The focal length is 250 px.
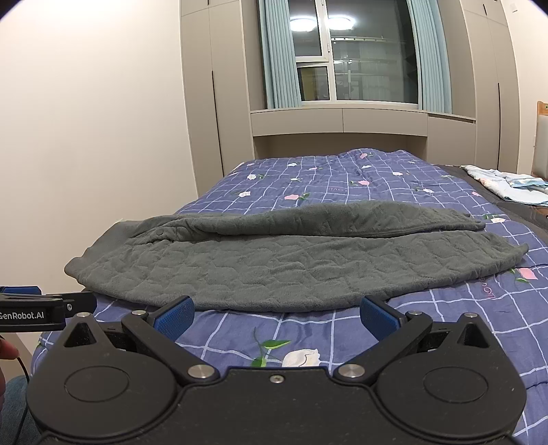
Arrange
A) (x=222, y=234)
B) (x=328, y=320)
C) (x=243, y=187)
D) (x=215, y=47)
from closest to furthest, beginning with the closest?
1. (x=328, y=320)
2. (x=222, y=234)
3. (x=243, y=187)
4. (x=215, y=47)

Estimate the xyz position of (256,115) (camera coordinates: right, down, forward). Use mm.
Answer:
(-170, -919, 1798)

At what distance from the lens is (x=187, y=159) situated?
6.368 ft

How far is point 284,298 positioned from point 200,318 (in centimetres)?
10.8

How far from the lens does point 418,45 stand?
1591 millimetres

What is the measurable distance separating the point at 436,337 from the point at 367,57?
281.1 centimetres

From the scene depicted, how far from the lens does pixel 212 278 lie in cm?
36.8

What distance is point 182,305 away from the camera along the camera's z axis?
118mm

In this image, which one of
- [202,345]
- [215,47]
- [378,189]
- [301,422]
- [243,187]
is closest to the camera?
[301,422]

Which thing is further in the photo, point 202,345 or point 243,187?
point 243,187

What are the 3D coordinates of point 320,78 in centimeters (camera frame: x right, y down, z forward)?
(40.5, -152.9, 212.5)

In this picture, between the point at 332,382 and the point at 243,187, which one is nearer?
the point at 332,382

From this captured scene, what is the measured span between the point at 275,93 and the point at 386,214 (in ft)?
6.631

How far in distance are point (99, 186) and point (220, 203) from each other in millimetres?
879

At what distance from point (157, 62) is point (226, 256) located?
1.777 meters

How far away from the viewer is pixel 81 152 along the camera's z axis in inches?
37.05

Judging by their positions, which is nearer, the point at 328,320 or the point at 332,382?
the point at 332,382

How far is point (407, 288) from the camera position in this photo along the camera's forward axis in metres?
0.298

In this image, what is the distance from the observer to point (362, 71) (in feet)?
6.859

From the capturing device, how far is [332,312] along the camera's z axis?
30.4 cm

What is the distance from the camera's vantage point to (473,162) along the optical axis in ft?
5.134

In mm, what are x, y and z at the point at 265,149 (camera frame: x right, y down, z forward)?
(-110, -730, 2073)

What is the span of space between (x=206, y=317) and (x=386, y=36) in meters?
2.948
